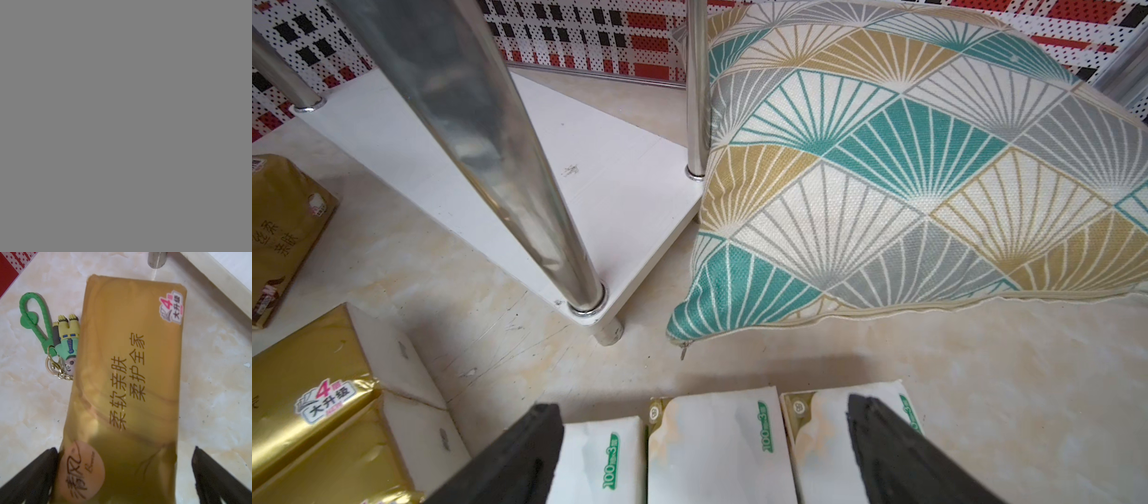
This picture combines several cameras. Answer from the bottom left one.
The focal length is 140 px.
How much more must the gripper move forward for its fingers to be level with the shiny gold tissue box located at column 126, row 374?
17 mm more.
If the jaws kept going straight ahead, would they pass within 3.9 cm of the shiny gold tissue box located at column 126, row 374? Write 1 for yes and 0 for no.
0
